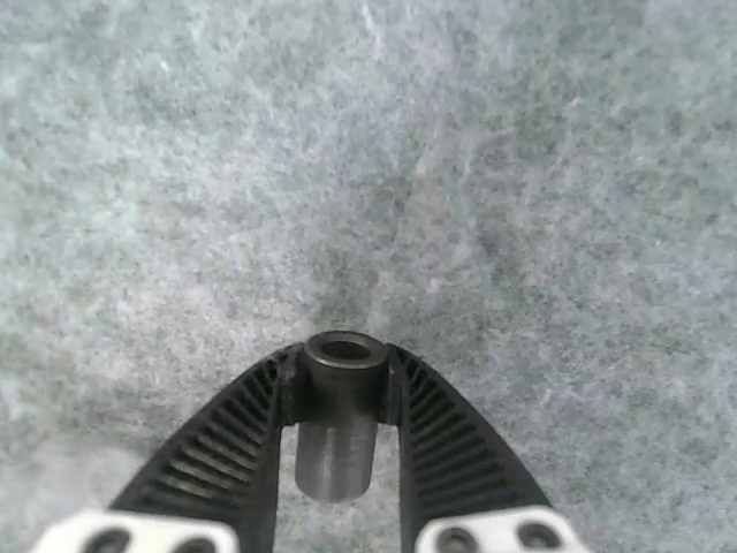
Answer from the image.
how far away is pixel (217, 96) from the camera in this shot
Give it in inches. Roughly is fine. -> 5 inches
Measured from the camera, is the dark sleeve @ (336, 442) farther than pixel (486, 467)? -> Yep
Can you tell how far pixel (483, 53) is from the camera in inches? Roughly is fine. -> 5 inches
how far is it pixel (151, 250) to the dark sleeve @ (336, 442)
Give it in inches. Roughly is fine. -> 3 inches
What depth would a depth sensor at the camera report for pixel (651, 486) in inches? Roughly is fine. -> 6 inches
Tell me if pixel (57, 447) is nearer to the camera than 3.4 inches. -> Nope
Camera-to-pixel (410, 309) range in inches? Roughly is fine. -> 5 inches
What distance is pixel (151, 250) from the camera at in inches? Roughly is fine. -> 5 inches
